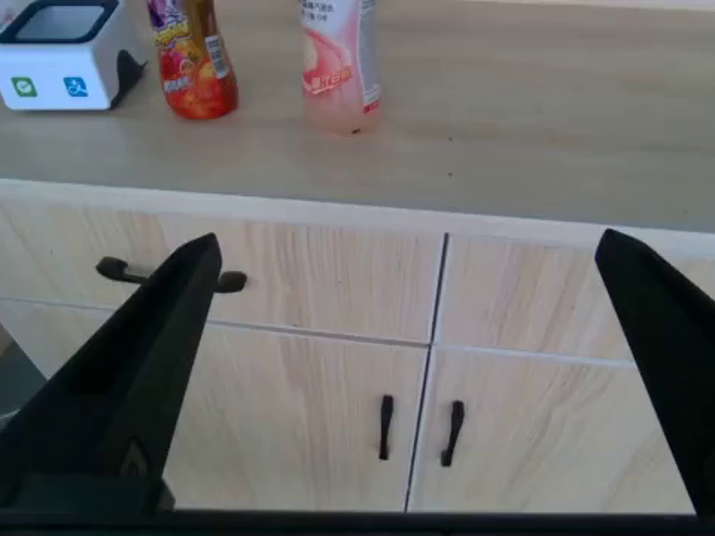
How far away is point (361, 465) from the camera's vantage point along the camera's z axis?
63.9cm

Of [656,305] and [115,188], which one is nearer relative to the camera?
[656,305]

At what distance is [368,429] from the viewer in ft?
1.825

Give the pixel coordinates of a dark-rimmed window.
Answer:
[60, 23]

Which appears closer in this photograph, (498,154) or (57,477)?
(57,477)

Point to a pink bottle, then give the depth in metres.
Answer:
(338, 63), 0.367 metres

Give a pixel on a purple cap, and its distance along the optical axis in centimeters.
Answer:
[192, 60], 40.4 centimeters

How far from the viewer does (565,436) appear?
51.7cm

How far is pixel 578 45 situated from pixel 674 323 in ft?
1.866

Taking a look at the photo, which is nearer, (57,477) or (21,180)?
(57,477)

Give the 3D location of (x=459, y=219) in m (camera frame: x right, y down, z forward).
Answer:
(0.072, -0.034, 0.345)

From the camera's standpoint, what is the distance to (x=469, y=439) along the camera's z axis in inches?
21.36

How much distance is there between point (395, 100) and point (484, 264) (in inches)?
8.14

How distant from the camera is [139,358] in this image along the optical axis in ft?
0.267

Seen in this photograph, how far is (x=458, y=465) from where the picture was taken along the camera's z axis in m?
0.597

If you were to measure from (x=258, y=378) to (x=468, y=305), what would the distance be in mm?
240

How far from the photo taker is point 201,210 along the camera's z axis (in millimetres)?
372

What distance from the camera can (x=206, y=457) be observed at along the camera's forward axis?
2.264ft

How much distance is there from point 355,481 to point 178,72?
55.9 centimetres

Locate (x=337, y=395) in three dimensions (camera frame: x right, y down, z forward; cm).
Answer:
(-2.2, 13.3, 50.6)
